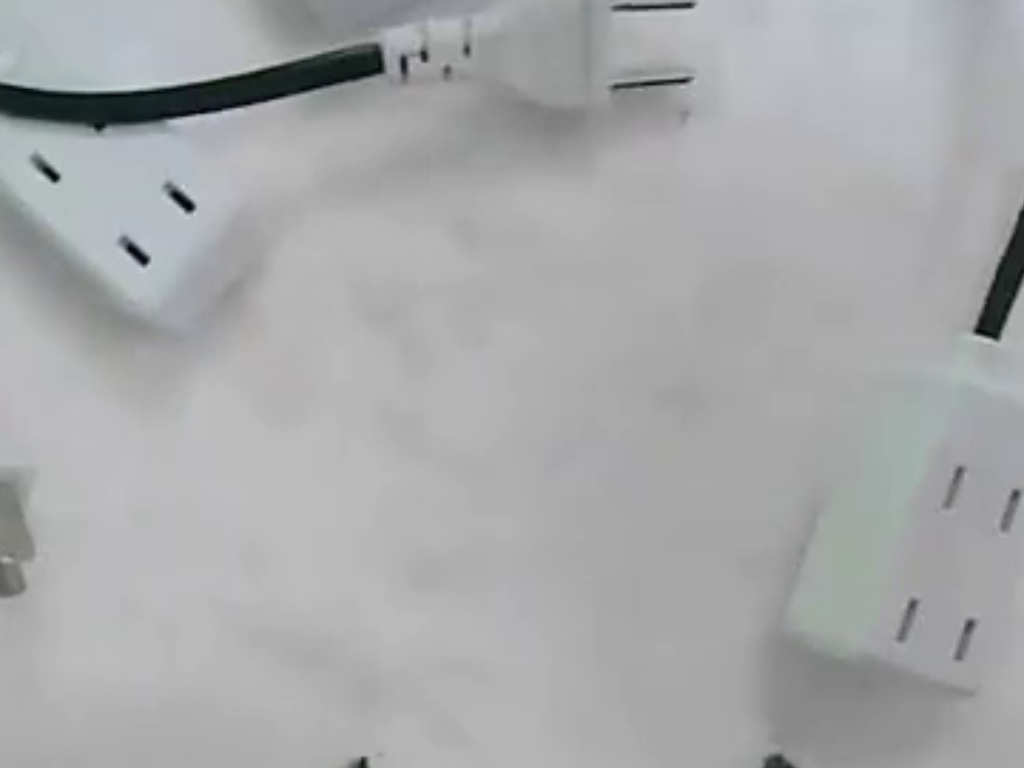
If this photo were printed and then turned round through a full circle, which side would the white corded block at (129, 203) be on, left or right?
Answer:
left
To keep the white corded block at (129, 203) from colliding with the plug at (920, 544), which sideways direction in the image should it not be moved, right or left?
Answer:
right
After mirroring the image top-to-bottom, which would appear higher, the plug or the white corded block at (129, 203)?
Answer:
the plug
